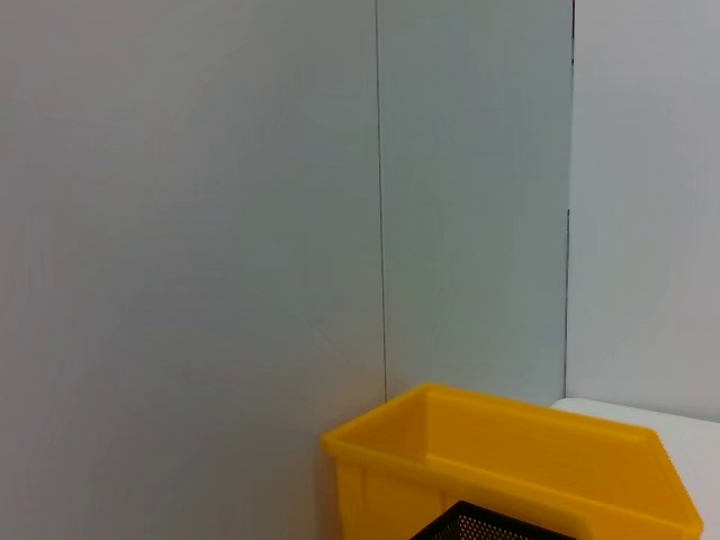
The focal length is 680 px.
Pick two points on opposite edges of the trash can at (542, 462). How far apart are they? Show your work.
Actual span ≈ 22.9 cm
Edges: (331, 462), (671, 462)
Apparent span = 671 - 331 = 340 px
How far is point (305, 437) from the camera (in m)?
0.476
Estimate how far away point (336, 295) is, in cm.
49.1
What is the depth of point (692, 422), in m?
0.794
